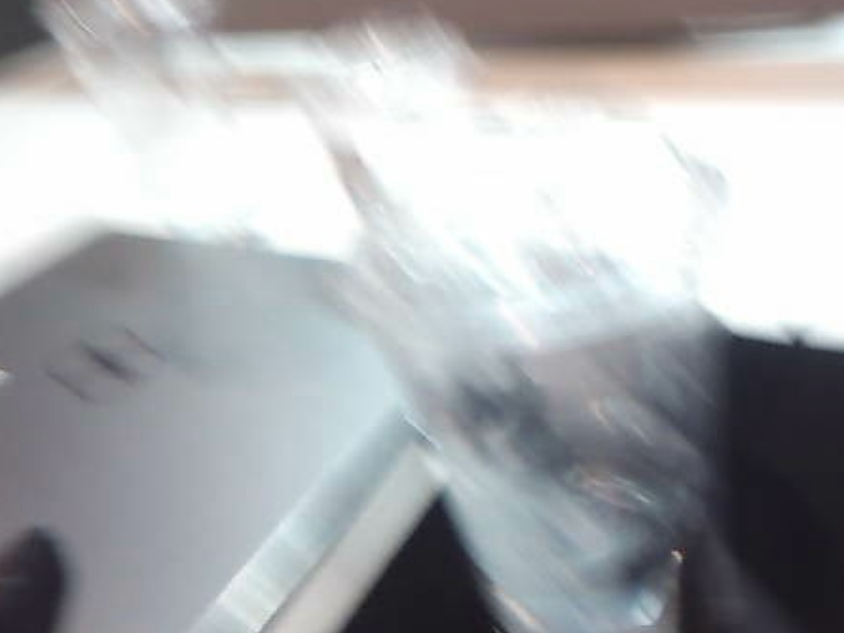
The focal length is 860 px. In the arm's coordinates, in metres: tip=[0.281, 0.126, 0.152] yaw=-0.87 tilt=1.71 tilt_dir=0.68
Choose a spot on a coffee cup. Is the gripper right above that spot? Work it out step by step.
Coffee cup: pixel (558, 381)
Where the gripper would land: below the image
Error right in the image ≈ 0.023 m
Error up in the image ≈ 0.077 m
Image right, in the arm's axes = (cos(yaw), sin(yaw)) = (cos(-0.87), sin(-0.87)) = (0.645, -0.764)
Image up, in the arm's axes = (-sin(yaw), cos(yaw)) = (0.764, 0.645)
Move = error right × image right + error up × image up = 0.023 × (0.645, -0.764) + 0.077 × (0.764, 0.645) = (0.074, 0.032) m
Target = tip + move = (0.281, 0.126) + (0.074, 0.032) = (0.355, 0.158) m
Distance to move = √(0.074² + 0.032²) = 0.081 m
Lined up (within 0.02 m)? 0.081 ≥ 0.02, so no
